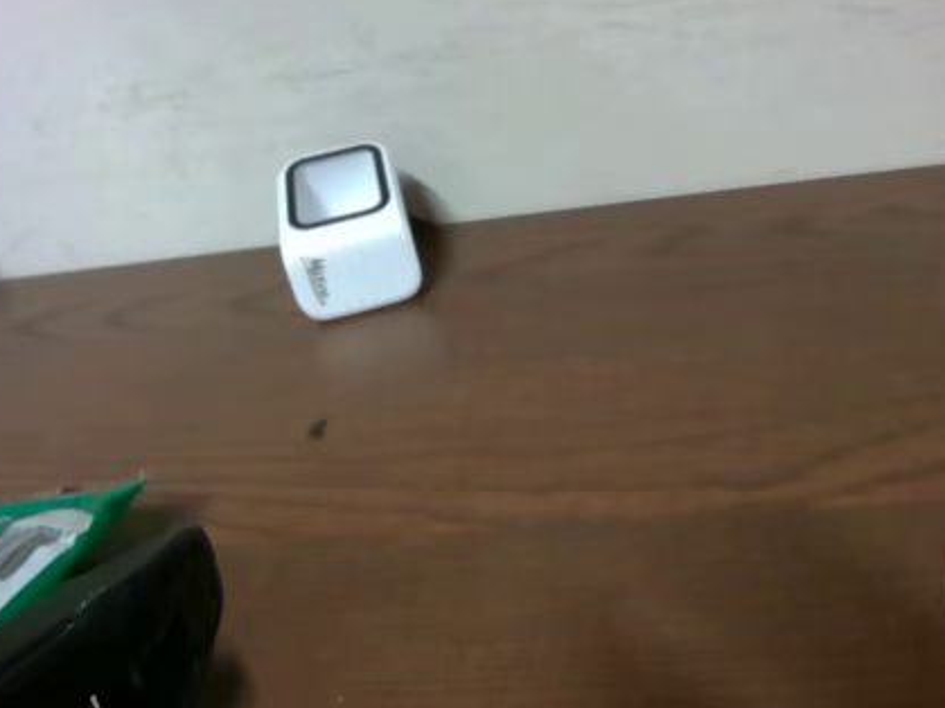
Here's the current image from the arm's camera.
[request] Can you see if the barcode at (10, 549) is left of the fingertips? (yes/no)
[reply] Yes.
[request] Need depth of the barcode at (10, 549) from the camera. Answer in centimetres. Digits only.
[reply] 30.5
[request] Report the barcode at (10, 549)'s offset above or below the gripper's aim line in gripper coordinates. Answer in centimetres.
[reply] 14.4 down
